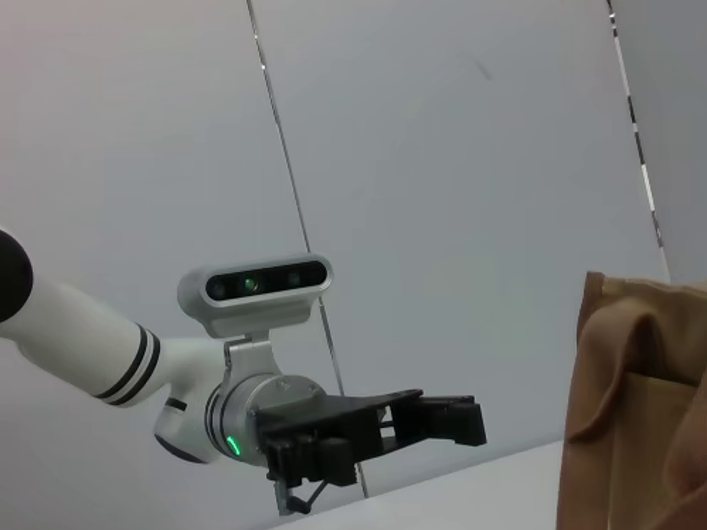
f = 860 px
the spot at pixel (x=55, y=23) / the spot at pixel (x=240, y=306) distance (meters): 0.44
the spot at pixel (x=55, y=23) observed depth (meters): 0.87
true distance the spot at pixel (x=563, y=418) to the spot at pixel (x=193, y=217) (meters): 0.47
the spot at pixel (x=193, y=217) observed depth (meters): 0.89
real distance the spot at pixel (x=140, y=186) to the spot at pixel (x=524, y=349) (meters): 0.46
